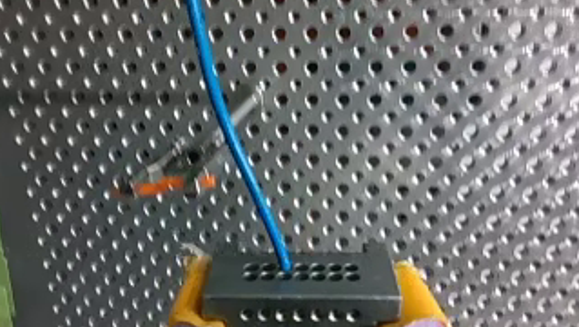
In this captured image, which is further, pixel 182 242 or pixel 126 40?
pixel 182 242

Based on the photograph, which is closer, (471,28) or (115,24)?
(471,28)

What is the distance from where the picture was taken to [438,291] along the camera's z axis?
1.258 feet

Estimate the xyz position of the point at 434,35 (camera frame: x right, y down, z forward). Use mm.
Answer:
(86, -76, 330)

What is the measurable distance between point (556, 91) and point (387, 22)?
0.11 metres

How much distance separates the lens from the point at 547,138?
0.34 m

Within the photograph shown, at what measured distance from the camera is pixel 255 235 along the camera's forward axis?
1.284 feet

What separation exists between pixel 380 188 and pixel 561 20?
0.472 feet

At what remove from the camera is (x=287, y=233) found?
0.39 meters

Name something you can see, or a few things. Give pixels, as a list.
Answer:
- single blue cable (225, 129)
- post (182, 169)
- connector (302, 284)

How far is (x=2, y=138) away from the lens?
0.40 metres

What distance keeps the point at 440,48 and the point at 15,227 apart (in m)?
0.33

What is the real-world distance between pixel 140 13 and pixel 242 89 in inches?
3.11

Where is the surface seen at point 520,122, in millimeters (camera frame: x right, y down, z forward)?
(142, -25, 339)

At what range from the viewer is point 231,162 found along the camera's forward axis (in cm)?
37.6

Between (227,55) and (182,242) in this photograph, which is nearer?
(227,55)

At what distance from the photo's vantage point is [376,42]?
337mm

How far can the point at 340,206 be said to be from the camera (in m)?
0.37
